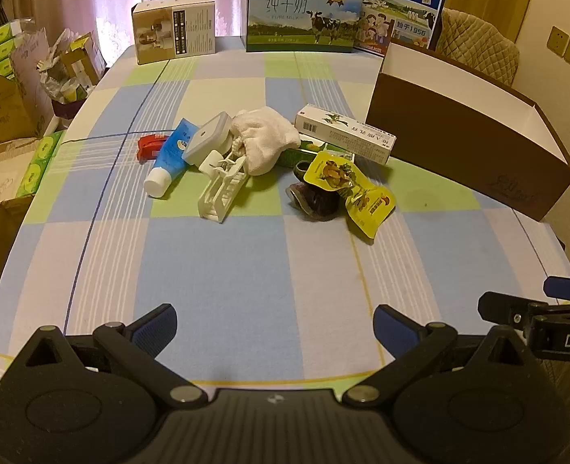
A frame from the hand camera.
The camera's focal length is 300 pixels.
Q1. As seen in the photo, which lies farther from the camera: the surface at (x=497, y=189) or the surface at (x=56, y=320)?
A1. The surface at (x=497, y=189).

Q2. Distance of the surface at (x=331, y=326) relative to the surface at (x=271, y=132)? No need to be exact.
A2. 21 centimetres.

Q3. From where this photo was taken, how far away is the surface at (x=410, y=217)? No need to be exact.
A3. 35 centimetres.

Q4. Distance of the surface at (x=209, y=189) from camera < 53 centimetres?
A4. Yes.

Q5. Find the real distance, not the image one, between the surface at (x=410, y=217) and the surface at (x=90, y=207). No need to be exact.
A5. 39 centimetres.

